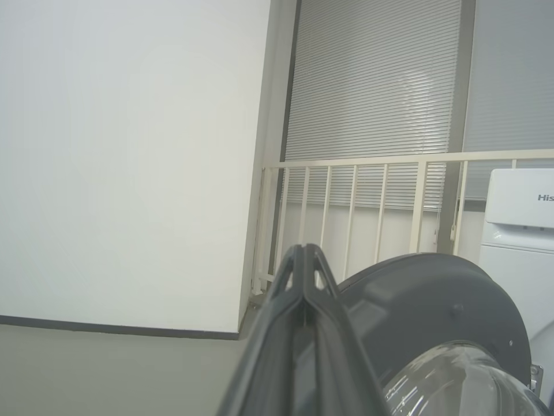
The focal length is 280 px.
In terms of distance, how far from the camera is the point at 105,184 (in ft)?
4.191

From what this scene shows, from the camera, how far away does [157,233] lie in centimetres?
130.4

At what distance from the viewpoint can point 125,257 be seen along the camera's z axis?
130.0 cm

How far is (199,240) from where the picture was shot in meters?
1.313

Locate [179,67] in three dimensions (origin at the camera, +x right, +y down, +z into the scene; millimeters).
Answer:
(-423, -614, 1273)

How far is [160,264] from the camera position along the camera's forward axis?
1.311m

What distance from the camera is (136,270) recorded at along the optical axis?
1.304 meters

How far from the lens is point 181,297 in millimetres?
1315

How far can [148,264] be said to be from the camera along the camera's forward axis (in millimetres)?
1306

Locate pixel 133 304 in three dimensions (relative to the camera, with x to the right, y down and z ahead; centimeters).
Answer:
(-61.5, 41.9, 130.5)

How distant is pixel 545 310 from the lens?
356 millimetres

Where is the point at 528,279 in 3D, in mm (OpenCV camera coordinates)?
(376, 109, 377)
